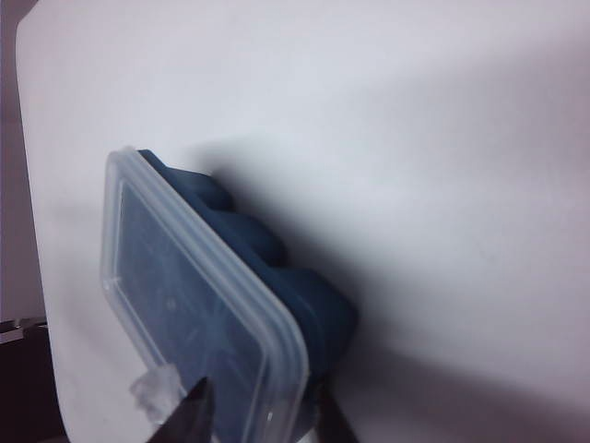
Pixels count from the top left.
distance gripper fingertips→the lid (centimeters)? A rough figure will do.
4 cm.
